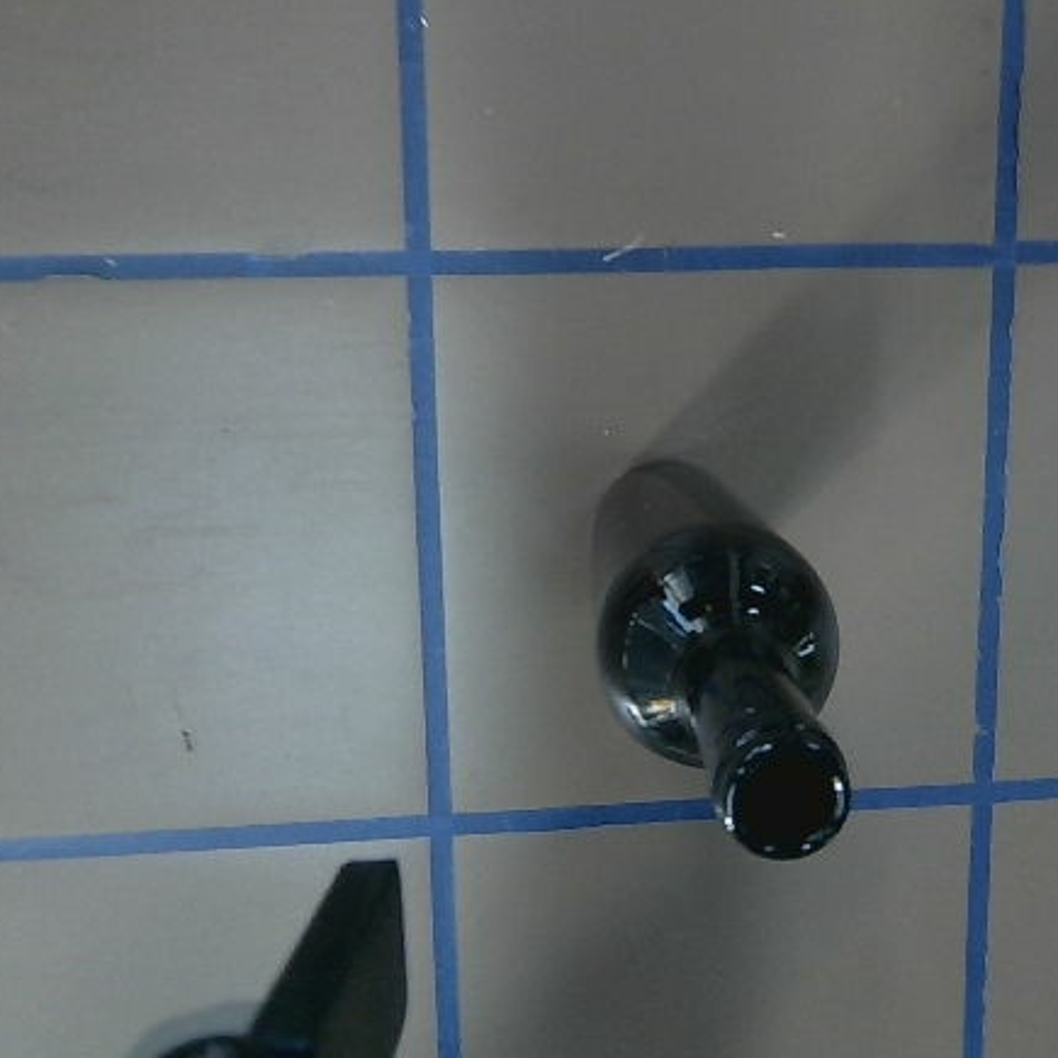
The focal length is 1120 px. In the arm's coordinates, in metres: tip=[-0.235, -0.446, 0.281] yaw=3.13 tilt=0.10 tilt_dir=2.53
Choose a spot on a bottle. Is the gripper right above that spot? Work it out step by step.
Bottle: pixel (718, 638)
Spot straight below the gripper: (652, 604)
Offset right in the picture ≈ 0.016 m
Offset up in the picture ≈ -0.006 m
Picture right, in the arm's axes = (cos(yaw), sin(yaw)) = (cos(3.13), sin(3.13)) = (-1.000, 0.012)
Picture up, in the arm's axes = (-sin(yaw), cos(yaw)) = (-0.012, -1.000)
Move = offset right × picture right + offset up × picture up = 0.016 × (-1.000, 0.012) + (-0.006) × (-0.012, -1.000) = (-0.016, 0.006) m
Target = tip + move = (-0.235, -0.446) + (-0.016, 0.006) = (-0.251, -0.440) m
Length of the move = √((-0.016)² + 0.006²) = 0.017 m
Lined up (within 0.02 m)? 0.017 < 0.02, so yes
